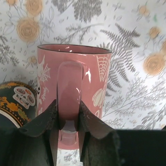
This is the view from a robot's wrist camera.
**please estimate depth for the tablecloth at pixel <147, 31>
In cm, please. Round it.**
27 cm

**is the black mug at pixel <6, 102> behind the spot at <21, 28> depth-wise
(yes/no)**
no

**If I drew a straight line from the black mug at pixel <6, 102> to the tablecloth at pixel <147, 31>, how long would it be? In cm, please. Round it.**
26 cm

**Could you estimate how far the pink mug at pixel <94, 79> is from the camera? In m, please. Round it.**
0.15 m

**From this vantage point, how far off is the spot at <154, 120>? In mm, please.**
322 mm

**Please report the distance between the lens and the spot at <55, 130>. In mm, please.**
97 mm

